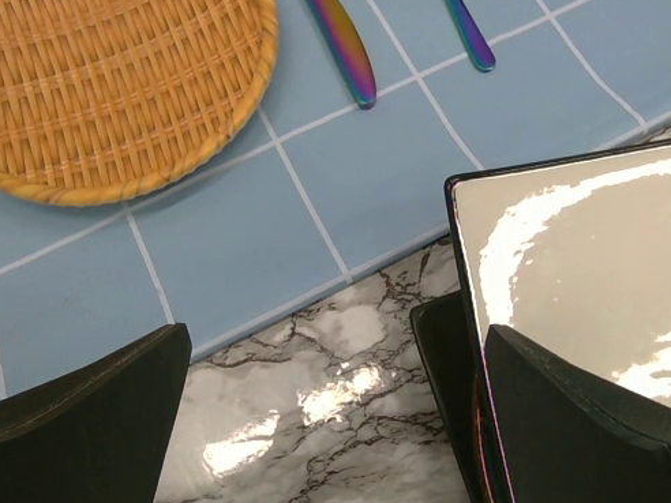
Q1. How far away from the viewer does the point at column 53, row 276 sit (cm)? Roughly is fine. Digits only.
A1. 26

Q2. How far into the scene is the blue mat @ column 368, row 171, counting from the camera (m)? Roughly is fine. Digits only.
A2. 0.27

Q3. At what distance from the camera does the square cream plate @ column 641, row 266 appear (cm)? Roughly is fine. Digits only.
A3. 20

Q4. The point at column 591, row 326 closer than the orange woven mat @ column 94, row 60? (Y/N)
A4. Y

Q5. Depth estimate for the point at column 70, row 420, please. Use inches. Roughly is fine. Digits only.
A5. 4

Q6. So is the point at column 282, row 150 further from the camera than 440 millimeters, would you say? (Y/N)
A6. N

